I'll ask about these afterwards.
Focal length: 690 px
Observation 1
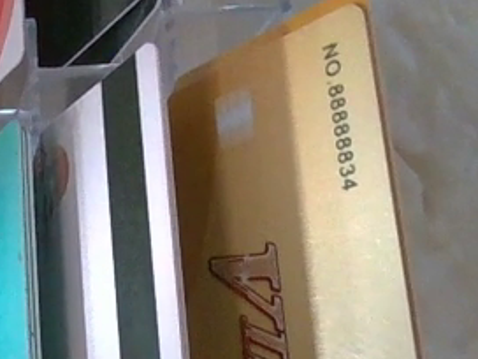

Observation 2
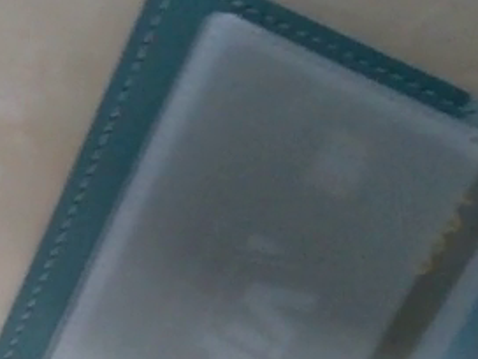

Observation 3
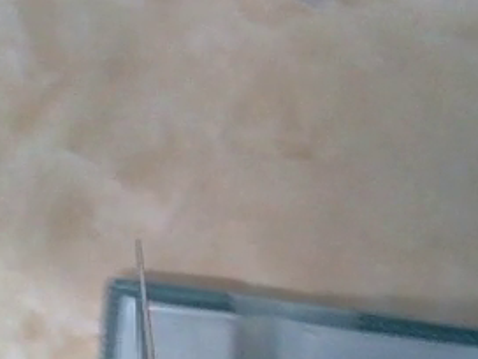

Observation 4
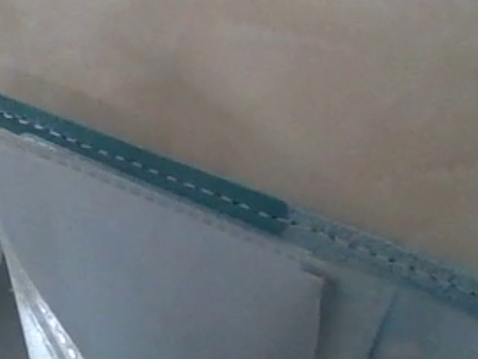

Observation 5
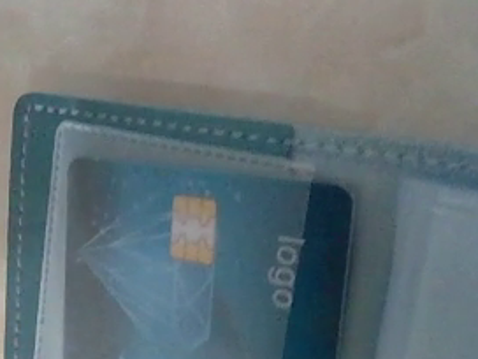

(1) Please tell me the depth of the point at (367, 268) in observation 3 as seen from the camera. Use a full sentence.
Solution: The point at (367, 268) in observation 3 appears at a camera distance of 18.7 centimetres.
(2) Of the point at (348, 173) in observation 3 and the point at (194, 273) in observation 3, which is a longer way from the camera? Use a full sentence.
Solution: Between the point at (348, 173) in observation 3 and the point at (194, 273) in observation 3, the object deeper in the scene is the point at (194, 273) in observation 3.
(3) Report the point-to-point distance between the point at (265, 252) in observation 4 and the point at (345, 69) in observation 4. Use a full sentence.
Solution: A string stretched from the point at (265, 252) in observation 4 to the point at (345, 69) in observation 4 would measure 3.0 centimetres.
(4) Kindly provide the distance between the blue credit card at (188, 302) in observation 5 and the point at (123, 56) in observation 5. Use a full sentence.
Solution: The point at (123, 56) in observation 5 lies at a distance from the blue credit card at (188, 302) in observation 5 of about 4.7 centimetres.
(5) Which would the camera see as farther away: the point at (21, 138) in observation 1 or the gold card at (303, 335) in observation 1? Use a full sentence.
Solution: Given the point at (21, 138) in observation 1 and the gold card at (303, 335) in observation 1, the farther one from the lens is the point at (21, 138) in observation 1.
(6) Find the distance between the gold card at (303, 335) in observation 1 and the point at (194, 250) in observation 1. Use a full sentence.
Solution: A string stretched from the gold card at (303, 335) in observation 1 to the point at (194, 250) in observation 1 would measure 2.7 centimetres.
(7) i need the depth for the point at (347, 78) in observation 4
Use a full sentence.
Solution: The camera is separated from the point at (347, 78) in observation 4 by 10.8 centimetres.
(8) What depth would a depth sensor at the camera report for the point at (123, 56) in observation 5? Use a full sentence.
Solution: Measured from the camera, the point at (123, 56) in observation 5 is 13.1 centimetres away.
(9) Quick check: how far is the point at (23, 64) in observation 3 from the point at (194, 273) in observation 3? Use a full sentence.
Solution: The point at (23, 64) in observation 3 and the point at (194, 273) in observation 3 sit about 14.5 centimetres from each other.
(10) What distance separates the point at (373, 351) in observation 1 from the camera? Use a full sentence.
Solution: The distance between the lens and the point at (373, 351) in observation 1 is 10.2 centimetres.
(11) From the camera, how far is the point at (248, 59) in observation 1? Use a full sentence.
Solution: In camera coordinates, the point at (248, 59) in observation 1 has a depth of 12.4 centimetres.
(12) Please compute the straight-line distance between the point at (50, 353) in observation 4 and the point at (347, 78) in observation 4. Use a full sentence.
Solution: The estimated distance from the point at (347, 78) in observation 4 to the point at (50, 353) in observation 4 is 6.4 centimetres.
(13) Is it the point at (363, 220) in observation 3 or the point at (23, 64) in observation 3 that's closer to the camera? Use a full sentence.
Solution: Measured from the camera, the closer of the point at (363, 220) in observation 3 and the point at (23, 64) in observation 3 is the point at (363, 220) in observation 3.
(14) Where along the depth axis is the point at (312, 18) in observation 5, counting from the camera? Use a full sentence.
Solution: The point at (312, 18) in observation 5 is at a depth of 11.5 centimetres.
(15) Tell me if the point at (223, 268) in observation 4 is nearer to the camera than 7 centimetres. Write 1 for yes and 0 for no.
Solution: 0
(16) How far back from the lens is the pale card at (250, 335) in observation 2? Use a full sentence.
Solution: The camera is separated from the pale card at (250, 335) in observation 2 by 12.6 centimetres.
